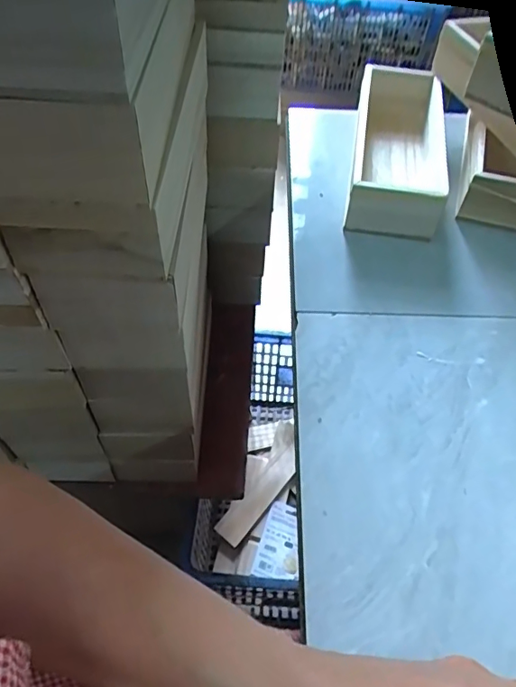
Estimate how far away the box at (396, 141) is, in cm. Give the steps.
Opposite edges: (412, 70), (392, 235)
True span ≈ 20.5 cm
Apparent span = √((412 − 392)² + (235 − 70)²) = 166 px
Focal length ≈ 510 px
Depth = focal length × true span ÷ apparent span = 510 × 20.5 ÷ 166 = 63.0 cm
